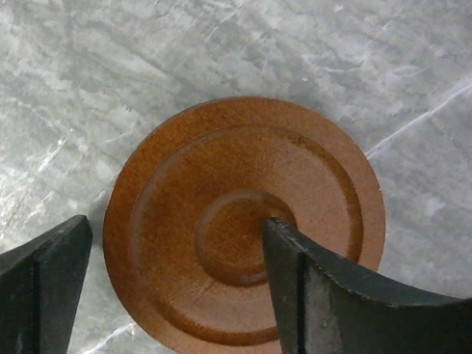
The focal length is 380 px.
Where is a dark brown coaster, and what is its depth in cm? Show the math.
Location: (233, 163)
Edges: (135, 318), (341, 130)
Apparent size = sqrt((341 - 135)^2 + (318 - 130)^2) = 279 px
Real size ≈ 10.8 cm
Distance = focal length * real size / apparent size = 380 * 10.8 / 279 = 14.7 cm
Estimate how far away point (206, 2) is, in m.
0.138
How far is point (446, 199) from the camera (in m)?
0.157
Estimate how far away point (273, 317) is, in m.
0.156
